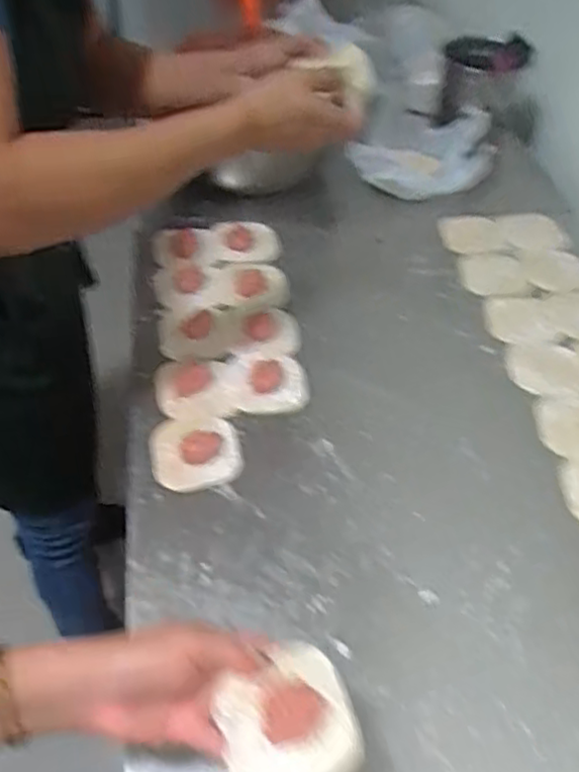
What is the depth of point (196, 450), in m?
0.657
